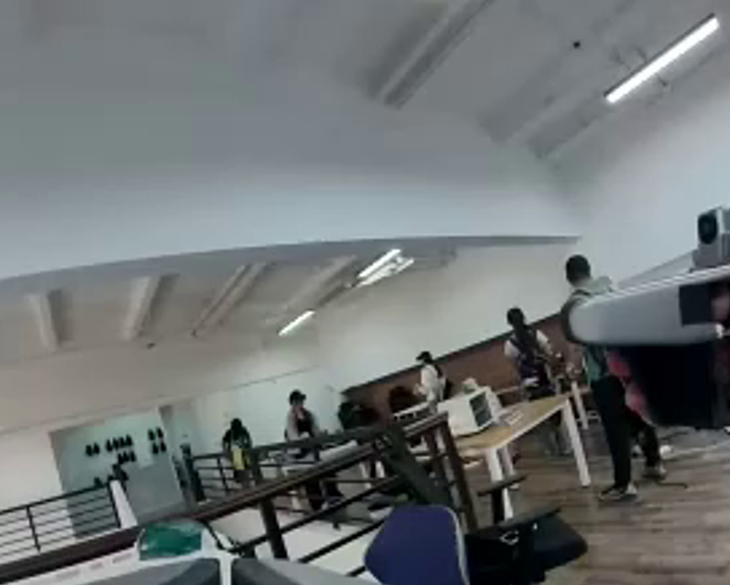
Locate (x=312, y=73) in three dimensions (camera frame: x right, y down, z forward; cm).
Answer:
(-30.7, -163.4, 292.3)

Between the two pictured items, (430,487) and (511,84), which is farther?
(511,84)

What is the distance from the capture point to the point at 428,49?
302.7 cm

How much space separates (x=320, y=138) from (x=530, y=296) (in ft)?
13.08

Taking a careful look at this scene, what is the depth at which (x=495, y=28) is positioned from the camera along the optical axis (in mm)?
3123

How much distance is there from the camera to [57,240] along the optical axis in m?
1.36

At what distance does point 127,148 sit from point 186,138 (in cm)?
34.1

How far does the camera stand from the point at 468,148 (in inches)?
150.98

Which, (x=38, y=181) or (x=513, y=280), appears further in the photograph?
(x=513, y=280)

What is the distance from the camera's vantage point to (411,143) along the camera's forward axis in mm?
3267

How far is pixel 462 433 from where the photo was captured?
104.58 inches

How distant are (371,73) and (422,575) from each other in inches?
131.92

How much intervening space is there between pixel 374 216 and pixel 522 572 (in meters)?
2.03

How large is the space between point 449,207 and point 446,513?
7.922ft

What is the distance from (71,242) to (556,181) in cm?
518.4

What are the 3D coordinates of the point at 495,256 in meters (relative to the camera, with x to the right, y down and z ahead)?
(1.818, -0.520, 5.926)

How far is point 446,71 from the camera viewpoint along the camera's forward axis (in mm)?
3396

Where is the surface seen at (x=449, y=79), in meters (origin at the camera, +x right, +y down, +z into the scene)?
(0.783, -1.808, 3.488)

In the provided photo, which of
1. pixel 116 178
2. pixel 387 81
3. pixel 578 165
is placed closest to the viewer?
pixel 116 178

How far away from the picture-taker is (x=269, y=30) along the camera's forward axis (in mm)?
2499

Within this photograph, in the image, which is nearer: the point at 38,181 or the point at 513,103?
the point at 38,181

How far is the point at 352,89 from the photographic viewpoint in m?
3.12

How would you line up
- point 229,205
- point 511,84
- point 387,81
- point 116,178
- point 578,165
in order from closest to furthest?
point 116,178 < point 229,205 < point 387,81 < point 511,84 < point 578,165
